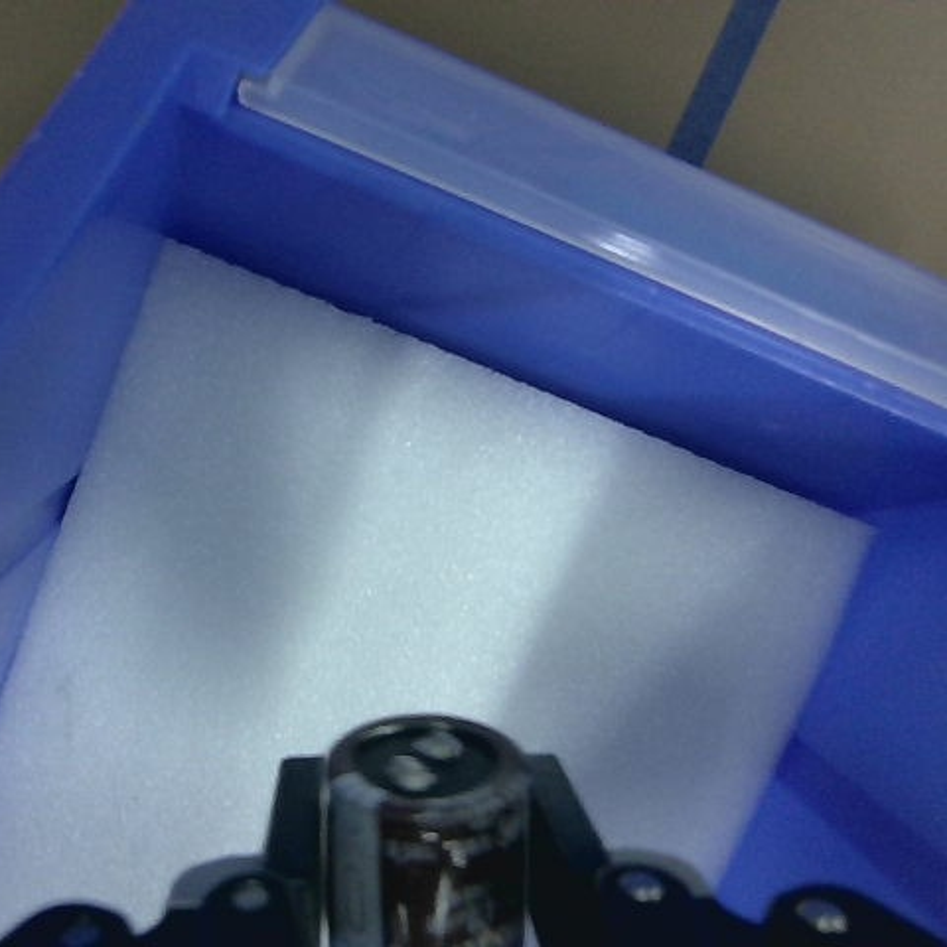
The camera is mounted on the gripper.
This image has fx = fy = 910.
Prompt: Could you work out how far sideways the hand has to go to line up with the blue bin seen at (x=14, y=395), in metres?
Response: 0.065 m to the left

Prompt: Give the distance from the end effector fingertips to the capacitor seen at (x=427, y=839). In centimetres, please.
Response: 4.2 cm

